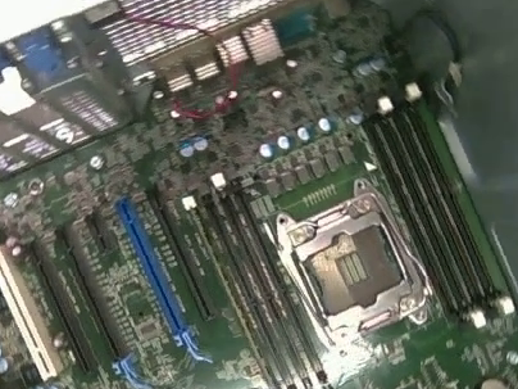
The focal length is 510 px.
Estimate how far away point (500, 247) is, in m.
0.328
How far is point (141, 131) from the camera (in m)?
0.325
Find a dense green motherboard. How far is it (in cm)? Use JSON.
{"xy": [221, 211], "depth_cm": 32.7}
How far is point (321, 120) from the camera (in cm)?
32.3
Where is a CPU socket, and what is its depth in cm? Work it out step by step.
Pixel: (351, 265)
Edges: (302, 294), (406, 237)
Apparent size = √((406 − 302)² + (294 − 237)²) = 119 px
Real size ≈ 7.7 cm
Depth = focal length × real size / apparent size = 510 × 7.7 / 119 = 33.0 cm
